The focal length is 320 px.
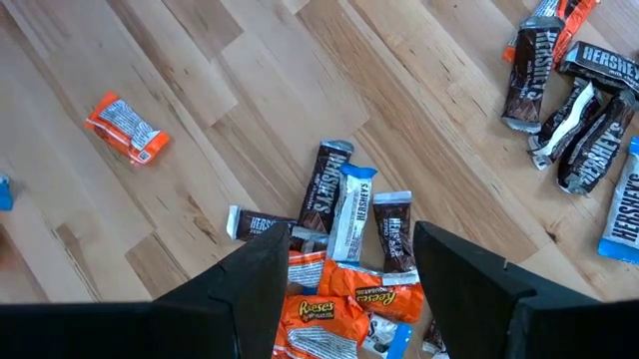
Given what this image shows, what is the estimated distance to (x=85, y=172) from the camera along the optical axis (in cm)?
31.4

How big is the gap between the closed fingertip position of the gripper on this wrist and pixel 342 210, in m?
0.153

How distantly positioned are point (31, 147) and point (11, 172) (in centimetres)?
3.3

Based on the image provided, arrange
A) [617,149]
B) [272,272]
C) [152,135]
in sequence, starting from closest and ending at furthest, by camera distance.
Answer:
[272,272]
[617,149]
[152,135]

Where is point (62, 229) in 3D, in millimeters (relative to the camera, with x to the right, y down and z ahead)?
(-258, 48, 314)

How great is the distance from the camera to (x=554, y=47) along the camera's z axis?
0.244 metres

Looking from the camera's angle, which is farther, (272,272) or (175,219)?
(175,219)

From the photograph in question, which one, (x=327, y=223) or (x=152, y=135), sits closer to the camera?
(x=327, y=223)

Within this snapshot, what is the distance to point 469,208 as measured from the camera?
0.268 meters

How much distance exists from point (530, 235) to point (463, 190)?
6.4 centimetres

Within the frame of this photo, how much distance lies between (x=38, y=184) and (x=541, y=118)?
0.469 meters

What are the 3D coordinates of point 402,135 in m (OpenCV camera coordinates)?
(0.066, -0.039, 0.278)

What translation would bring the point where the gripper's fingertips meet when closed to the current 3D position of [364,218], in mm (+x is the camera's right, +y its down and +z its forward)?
(22, 12, 157)

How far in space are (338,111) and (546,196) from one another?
0.185 m

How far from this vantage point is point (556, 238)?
25.9cm

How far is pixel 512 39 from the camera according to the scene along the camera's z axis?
10.60 inches

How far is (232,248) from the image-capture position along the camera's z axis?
29.3cm

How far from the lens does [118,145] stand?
0.295 metres

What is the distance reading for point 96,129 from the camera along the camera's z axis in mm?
299

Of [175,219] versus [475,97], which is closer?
[475,97]

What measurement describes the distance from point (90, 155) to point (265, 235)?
1.016 feet

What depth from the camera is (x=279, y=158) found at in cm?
29.0

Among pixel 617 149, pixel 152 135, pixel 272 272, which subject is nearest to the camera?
pixel 272 272

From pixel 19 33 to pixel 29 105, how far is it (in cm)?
7.6

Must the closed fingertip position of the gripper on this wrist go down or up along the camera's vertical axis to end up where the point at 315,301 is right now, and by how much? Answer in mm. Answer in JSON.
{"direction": "down", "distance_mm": 77}

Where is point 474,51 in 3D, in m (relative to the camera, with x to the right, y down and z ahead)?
(0.126, -0.110, 0.273)

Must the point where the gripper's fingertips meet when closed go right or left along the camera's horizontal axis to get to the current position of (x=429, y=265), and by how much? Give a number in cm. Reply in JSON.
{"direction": "right", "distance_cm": 1.9}
